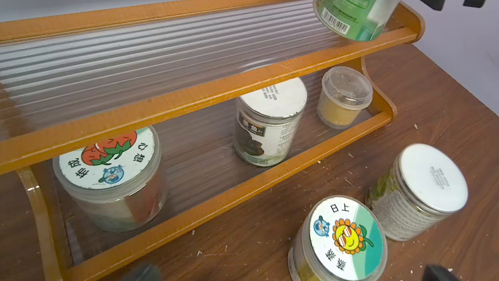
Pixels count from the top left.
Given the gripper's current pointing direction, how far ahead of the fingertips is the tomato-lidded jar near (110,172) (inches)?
roughly 5.0 in
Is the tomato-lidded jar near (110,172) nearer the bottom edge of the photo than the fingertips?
no
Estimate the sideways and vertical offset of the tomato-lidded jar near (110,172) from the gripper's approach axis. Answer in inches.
left 6.0 in, then down 2.4 in
